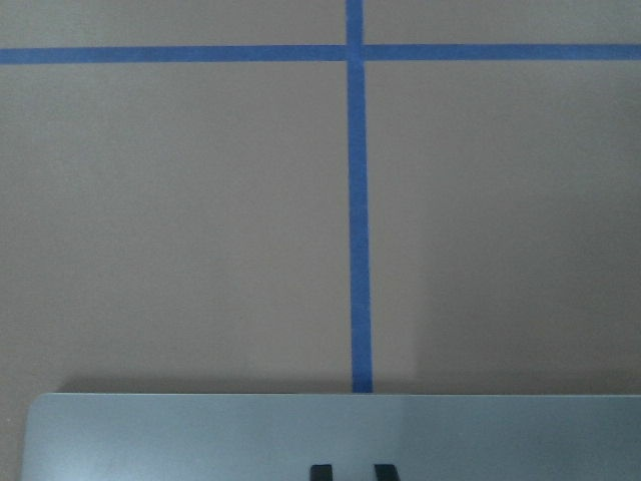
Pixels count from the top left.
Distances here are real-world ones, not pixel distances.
Point [413, 196] and point [363, 397] sit about 105 millimetres from each other.
Relative to the camera, point [156, 264] sits at a depth of 245 millimetres.
Measured from the camera, point [413, 196] is 248 millimetres away.
